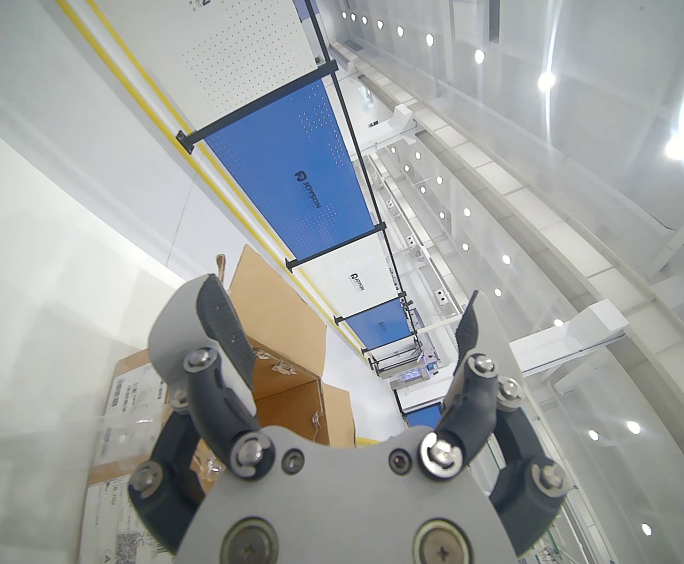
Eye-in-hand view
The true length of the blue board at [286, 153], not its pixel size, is 134.8 cm.
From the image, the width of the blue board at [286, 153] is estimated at 92.3 cm.
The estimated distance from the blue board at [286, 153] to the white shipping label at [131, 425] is 209.0 cm.
